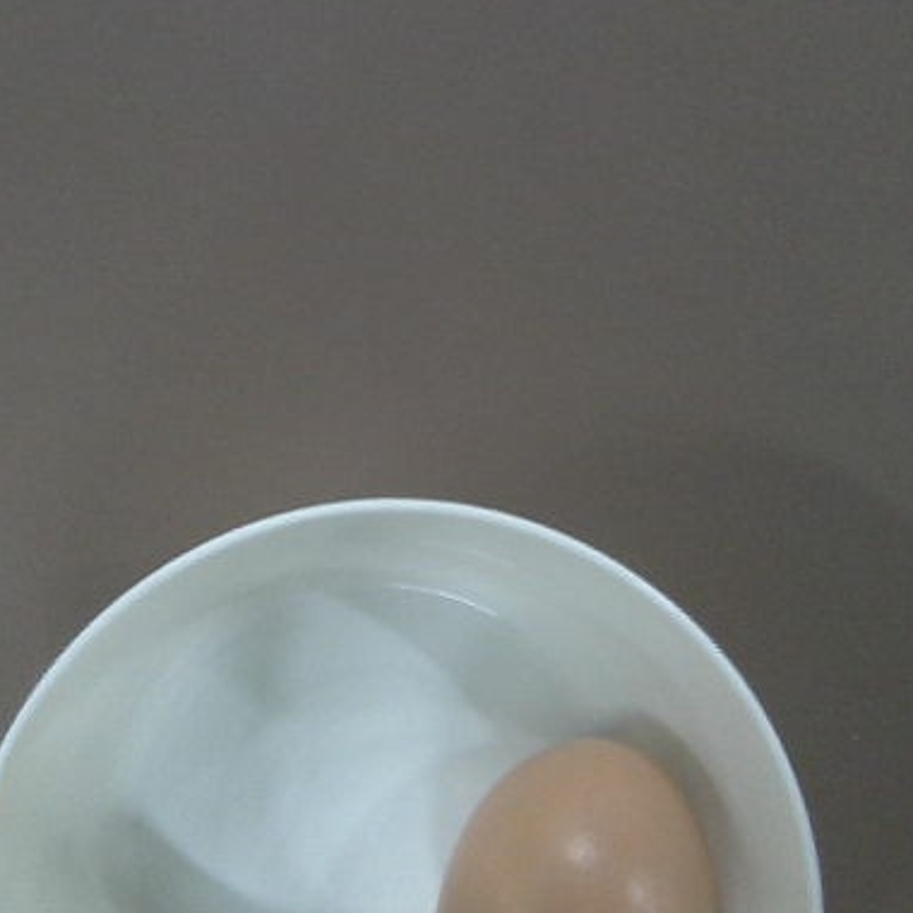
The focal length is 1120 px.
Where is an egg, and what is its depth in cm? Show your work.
Location: (580, 870)
Edge pixels: (448, 873), (717, 873)
Apparent span = 717 − 448 = 269 px
Physical span ≈ 4.0 cm
Depth = focal length × physical span / apparent span = 1120 × 4.0 / 269 = 16.7 cm
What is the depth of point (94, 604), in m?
0.197
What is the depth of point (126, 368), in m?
0.199
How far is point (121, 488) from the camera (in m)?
0.198
